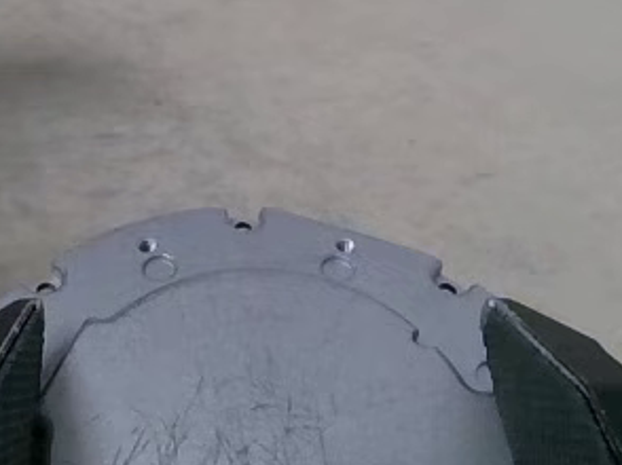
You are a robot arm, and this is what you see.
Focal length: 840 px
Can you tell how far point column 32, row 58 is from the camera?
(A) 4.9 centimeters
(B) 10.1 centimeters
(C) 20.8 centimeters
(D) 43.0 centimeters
(C)
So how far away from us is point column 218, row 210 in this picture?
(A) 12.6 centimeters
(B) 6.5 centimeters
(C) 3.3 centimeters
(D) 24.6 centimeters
(A)
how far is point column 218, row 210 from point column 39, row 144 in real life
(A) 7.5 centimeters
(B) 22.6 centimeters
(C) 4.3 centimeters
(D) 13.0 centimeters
(A)
